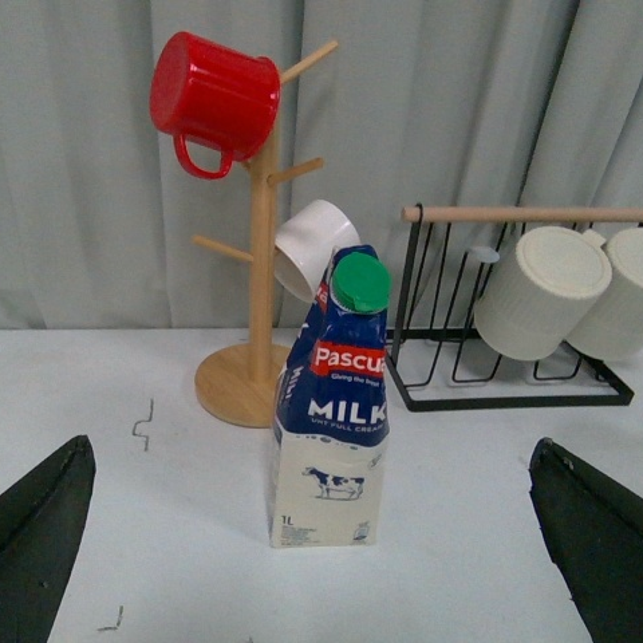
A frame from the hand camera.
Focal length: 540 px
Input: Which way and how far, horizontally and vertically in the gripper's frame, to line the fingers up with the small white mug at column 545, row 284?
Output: right: 8.6 inches, then down: 4.2 inches
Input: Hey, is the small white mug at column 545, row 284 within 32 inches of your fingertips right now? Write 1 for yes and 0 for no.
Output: 1
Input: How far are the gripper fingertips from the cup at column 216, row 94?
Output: ~11.7 inches
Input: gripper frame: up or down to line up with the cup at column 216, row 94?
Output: up
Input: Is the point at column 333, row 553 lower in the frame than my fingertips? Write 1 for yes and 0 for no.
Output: 1
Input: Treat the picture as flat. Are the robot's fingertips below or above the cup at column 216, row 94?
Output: below
